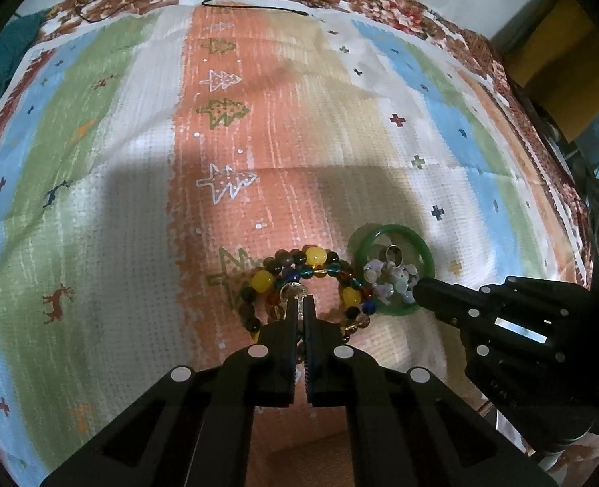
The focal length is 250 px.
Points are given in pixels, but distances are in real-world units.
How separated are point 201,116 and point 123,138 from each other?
68mm

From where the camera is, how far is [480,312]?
110mm

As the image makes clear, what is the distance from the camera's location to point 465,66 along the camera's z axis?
1.696 ft

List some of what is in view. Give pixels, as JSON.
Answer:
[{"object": "black cable", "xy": [251, 6]}, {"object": "coiled multicolour bead bracelets", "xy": [311, 279]}]

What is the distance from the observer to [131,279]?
127 millimetres

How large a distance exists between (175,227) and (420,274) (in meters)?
0.192

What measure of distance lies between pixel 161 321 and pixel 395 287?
6.57 inches

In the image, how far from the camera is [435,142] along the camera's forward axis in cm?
25.0

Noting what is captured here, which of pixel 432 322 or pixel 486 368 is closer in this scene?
pixel 486 368

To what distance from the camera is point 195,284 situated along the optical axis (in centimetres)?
14.1

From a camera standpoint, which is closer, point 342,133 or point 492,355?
point 492,355

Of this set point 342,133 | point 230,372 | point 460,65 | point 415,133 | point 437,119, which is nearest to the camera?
point 230,372

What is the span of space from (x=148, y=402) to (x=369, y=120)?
0.906 feet

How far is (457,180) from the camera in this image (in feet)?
0.784

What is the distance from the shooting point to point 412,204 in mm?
210

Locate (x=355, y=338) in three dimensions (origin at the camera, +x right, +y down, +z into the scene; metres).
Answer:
(0.038, 0.065, 0.156)

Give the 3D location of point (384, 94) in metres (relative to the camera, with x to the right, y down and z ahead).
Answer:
(0.110, -0.191, 0.261)

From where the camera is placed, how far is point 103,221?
13.0 centimetres
